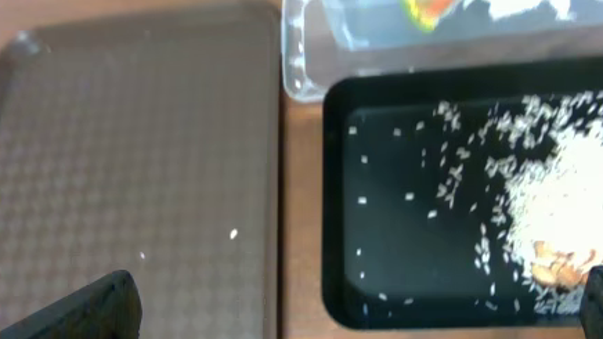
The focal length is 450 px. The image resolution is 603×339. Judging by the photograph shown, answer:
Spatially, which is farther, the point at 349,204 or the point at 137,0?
the point at 137,0

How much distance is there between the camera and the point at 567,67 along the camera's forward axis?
1.028 feet

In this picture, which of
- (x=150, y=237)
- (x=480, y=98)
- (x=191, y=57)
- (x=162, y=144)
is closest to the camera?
(x=480, y=98)

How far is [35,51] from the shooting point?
492 mm

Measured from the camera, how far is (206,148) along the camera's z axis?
0.403 m

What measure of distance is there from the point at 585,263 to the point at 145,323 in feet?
1.066

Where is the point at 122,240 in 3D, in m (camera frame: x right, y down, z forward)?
(-0.146, 0.058, 0.392)

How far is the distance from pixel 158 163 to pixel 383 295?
0.224m

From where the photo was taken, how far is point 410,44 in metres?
0.379

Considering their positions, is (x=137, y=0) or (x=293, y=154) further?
(x=137, y=0)

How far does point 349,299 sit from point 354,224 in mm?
55

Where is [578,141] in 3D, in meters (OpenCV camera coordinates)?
(0.214, -0.021, 0.323)

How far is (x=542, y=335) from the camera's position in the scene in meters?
0.294

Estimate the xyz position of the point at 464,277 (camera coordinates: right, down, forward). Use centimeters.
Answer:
(11.7, 7.8, 31.5)

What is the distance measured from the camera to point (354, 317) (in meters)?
0.325

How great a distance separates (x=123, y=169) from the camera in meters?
0.415

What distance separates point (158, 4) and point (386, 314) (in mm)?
381

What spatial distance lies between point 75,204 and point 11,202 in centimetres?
6.4

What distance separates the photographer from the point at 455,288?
315 mm

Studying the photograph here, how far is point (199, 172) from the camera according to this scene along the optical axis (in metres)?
0.396

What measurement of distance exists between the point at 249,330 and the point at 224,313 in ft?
0.077

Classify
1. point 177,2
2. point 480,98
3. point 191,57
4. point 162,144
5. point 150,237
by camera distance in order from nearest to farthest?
point 480,98
point 150,237
point 162,144
point 191,57
point 177,2

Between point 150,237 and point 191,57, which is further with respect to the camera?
point 191,57
